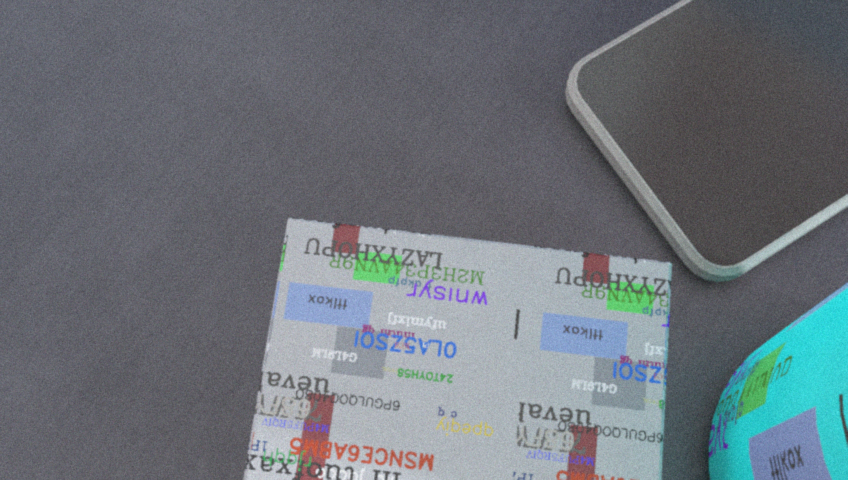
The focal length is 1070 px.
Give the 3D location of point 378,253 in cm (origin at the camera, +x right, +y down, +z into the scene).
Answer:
(-1.0, 0.3, 24.0)

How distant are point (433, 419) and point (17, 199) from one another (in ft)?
0.407

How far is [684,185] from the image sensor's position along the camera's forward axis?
0.266 meters

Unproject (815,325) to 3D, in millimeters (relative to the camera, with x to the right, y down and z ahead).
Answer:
(72, 16, 196)

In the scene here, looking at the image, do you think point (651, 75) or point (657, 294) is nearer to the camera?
point (657, 294)

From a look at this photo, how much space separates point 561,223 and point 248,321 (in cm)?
8.2

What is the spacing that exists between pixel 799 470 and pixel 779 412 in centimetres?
1.3

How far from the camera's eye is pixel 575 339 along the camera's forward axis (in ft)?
0.768

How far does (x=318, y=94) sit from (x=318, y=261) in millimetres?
61

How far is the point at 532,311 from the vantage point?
0.236 m

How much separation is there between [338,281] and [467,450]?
1.84 inches

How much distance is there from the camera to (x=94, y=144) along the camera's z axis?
0.909 feet

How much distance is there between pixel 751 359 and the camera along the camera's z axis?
24.2 cm

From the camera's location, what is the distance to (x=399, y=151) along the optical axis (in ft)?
0.909

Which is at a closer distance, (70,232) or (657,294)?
(657,294)

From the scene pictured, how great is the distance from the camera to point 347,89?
0.283m

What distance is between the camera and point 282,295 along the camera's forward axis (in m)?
0.237

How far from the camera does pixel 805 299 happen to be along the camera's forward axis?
0.265 metres

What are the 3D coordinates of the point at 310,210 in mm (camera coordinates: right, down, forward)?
(-29, -7, 272)

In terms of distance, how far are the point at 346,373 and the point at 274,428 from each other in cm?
1.9

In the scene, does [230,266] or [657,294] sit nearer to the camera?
[657,294]
